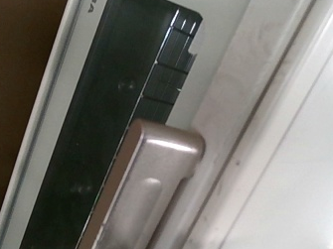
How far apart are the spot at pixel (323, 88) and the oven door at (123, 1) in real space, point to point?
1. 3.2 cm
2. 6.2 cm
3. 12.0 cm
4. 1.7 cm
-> 3
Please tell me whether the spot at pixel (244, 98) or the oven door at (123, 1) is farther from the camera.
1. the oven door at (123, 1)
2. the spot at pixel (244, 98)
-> 1
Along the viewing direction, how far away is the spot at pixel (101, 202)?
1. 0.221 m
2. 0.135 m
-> 2
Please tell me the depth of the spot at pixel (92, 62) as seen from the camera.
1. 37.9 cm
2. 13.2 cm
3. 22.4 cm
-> 3
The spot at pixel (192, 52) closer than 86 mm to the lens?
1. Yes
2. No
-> 2
